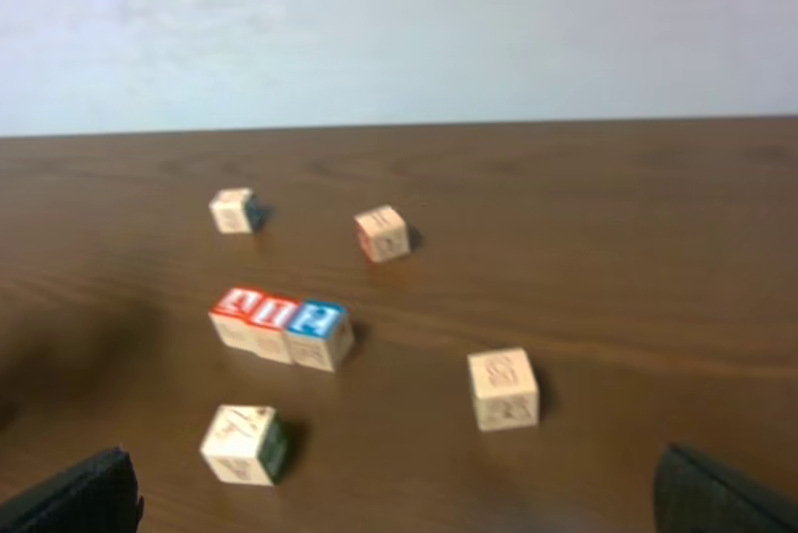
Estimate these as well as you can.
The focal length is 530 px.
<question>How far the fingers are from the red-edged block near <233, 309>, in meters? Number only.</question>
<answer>0.28</answer>
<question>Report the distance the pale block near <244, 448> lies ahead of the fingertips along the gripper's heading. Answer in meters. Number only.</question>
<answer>0.13</answer>
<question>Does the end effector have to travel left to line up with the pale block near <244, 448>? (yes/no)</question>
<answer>yes</answer>
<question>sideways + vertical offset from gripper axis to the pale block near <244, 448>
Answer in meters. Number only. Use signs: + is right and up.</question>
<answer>-0.07, -0.11</answer>
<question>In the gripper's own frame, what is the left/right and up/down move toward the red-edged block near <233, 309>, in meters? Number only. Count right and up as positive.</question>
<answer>-0.10, -0.08</answer>
